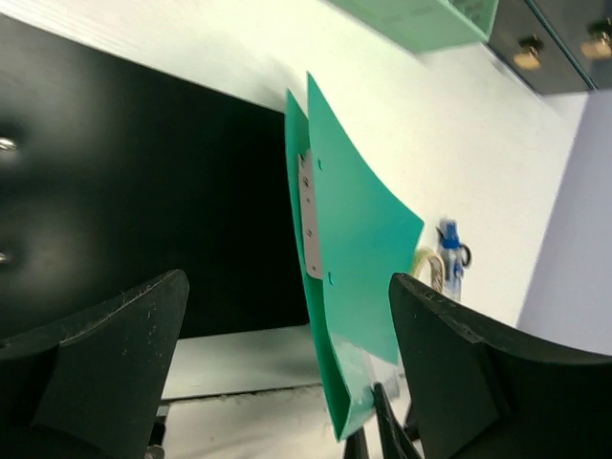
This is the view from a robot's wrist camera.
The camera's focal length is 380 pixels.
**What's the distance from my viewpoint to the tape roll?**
52.0 cm

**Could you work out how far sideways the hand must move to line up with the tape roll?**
17.7 cm right

